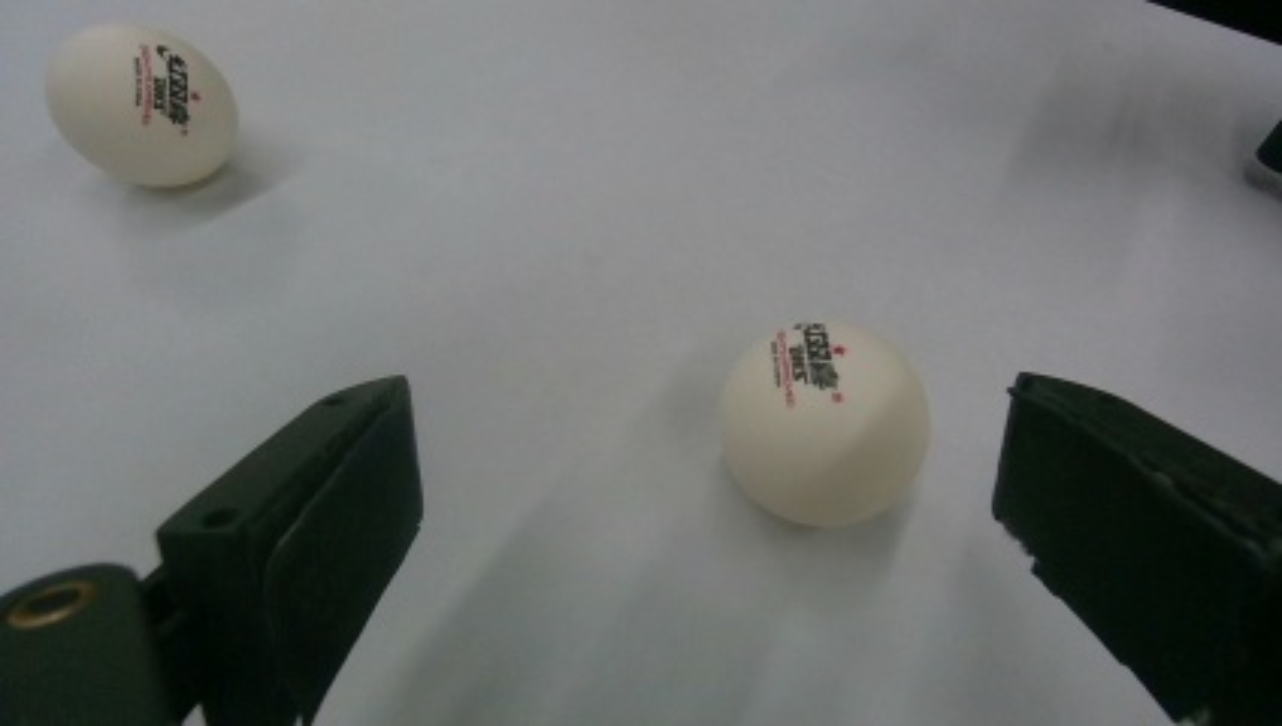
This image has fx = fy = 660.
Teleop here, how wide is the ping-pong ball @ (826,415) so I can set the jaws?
About 3.6 centimeters

